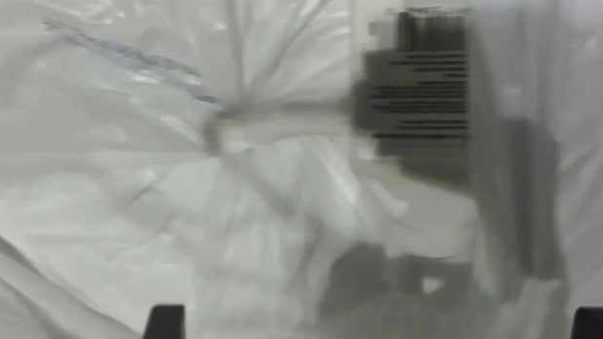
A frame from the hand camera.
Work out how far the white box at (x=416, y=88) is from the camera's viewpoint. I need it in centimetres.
22.7 cm or so.
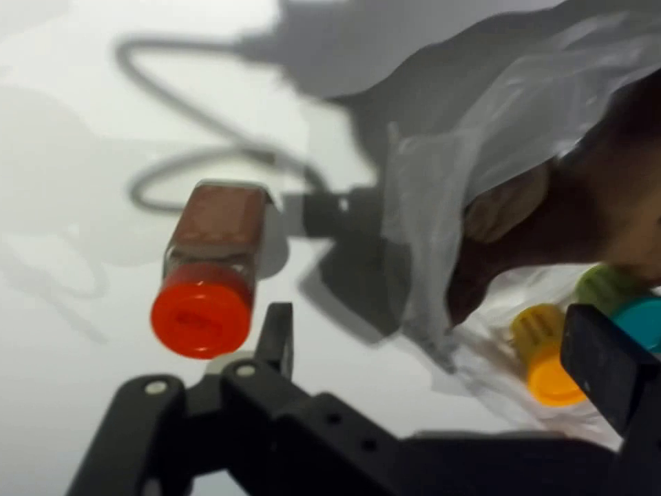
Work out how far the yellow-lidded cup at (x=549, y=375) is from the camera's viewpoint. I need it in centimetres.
31.7 cm or so.
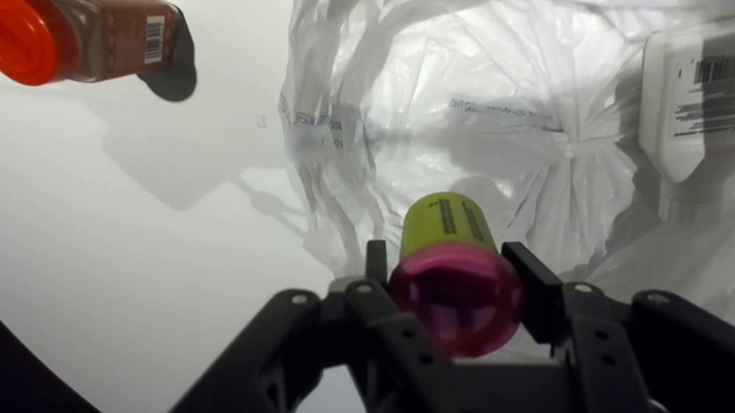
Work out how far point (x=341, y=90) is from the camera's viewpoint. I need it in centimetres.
28.3 cm or so.
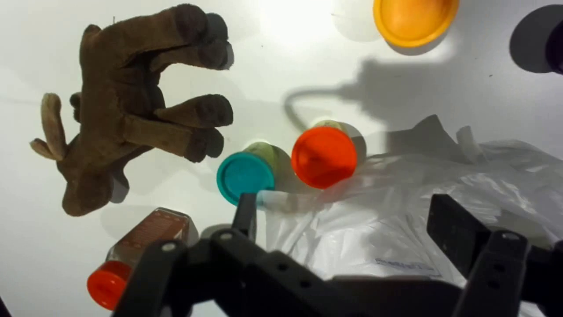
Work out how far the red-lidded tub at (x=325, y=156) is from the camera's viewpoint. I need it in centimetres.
25.2 cm or so.
